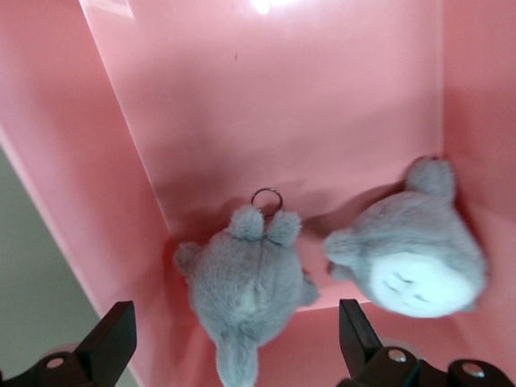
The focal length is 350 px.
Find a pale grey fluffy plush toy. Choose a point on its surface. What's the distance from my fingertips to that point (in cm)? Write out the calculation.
Where the fingertips would meet: at (237, 306), depth ~ 16.4 cm
Pale grey fluffy plush toy: at (249, 285), depth ~ 22.8 cm
Ahead = object depth - fingertip depth = 22.8 - 16.4 = 6.4 cm
Right of the fingertips ~ 0.4 cm
Down from the fingertips ~ 1.0 cm
Total distance = sqrt(ahead**2 + right**2 + down**2) = sqrt(6.4**2 + 0.4**2 + 1.0**2) = 6.5 cm
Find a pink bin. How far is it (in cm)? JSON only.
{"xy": [147, 94], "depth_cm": 23.5}
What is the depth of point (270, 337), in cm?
24.2
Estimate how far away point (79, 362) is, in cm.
10.6
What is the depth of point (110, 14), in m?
0.215
